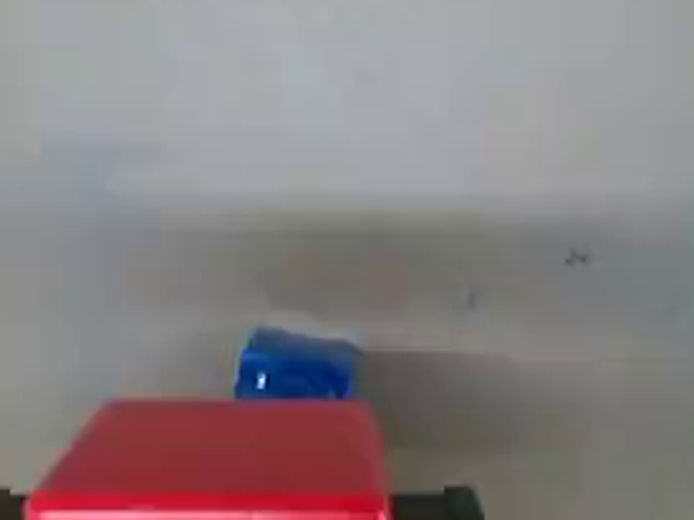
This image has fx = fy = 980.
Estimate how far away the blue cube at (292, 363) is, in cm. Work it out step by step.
Actual size ≈ 3.5 cm
Edges: (238, 363), (359, 363)
Size in the image = 359 - 238 = 121 px
Depth = focal length · actual size / size in the image = 980 · 3.5 / 121 = 28.3 cm
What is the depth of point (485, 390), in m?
0.298
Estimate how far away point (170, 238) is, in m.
0.301
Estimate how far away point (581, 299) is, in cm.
29.5
